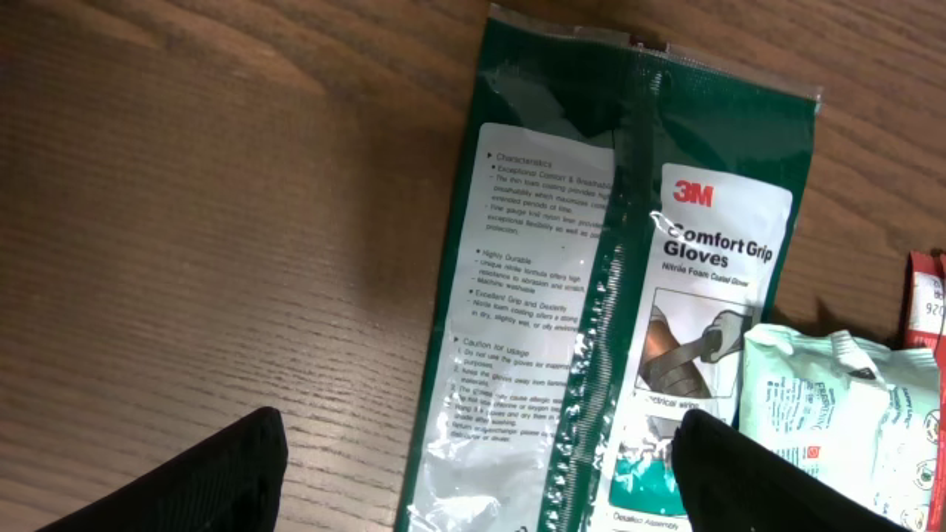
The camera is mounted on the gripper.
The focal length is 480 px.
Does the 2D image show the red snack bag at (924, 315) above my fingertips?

Yes.

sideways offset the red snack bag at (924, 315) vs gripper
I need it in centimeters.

19 cm right to line up with the red snack bag at (924, 315).

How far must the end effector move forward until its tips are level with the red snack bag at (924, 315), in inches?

About 4 in, forward only.

